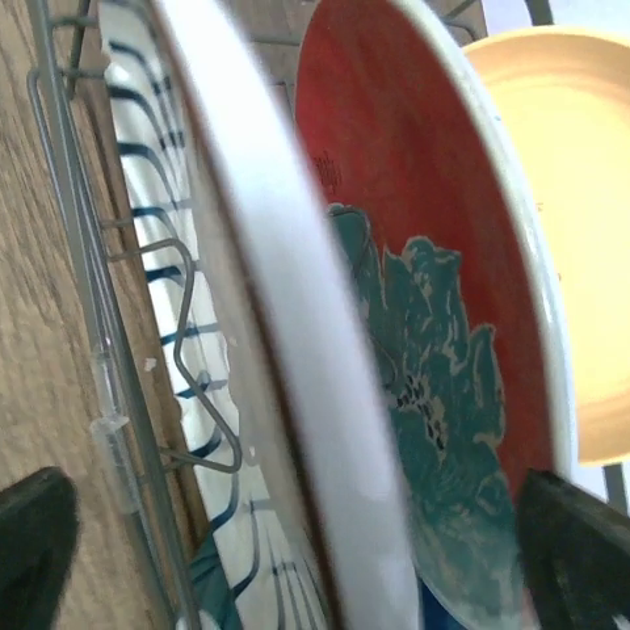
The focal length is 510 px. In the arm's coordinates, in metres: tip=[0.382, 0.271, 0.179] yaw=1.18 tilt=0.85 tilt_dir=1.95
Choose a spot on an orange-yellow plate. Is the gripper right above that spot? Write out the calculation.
Orange-yellow plate: pixel (607, 236)
Where the gripper would land: (66, 427)
Offset right in the image ≈ 0.178 m
Offset up in the image ≈ 0.081 m
Image right, in the arm's axes = (cos(yaw), sin(yaw)) = (cos(1.18), sin(1.18)) = (0.381, 0.925)
Image up, in the arm's axes = (-sin(yaw), cos(yaw)) = (-0.925, 0.381)
Move = offset right × image right + offset up × image up = 0.178 × (0.381, 0.925) + 0.081 × (-0.925, 0.381) = (-0.007, 0.196) m
Goal = tip + move = (0.382, 0.271) + (-0.007, 0.196) = (0.375, 0.467) m
Distance to move = √((-0.007)² + 0.196²) = 0.196 m
Lined up (within 0.02 m)? 0.196 ≥ 0.02, so no
